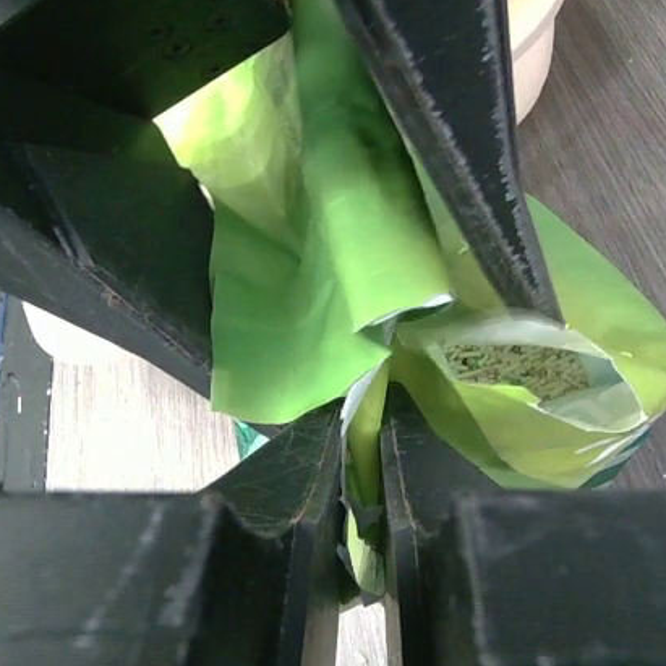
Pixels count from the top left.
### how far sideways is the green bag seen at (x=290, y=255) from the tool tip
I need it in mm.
15mm to the left

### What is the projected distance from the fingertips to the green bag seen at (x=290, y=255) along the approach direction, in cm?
1.3cm

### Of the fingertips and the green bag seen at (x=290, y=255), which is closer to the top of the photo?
the green bag seen at (x=290, y=255)

